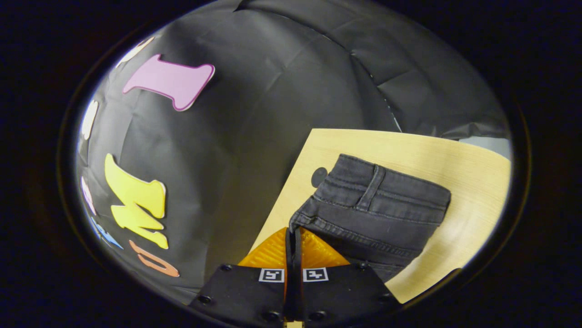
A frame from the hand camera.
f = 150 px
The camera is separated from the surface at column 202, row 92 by twenty-nine centimetres.
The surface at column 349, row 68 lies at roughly forty centimetres from the camera.
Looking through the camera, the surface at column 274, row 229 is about forty-five centimetres away.
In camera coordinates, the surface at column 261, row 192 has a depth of forty-four centimetres.
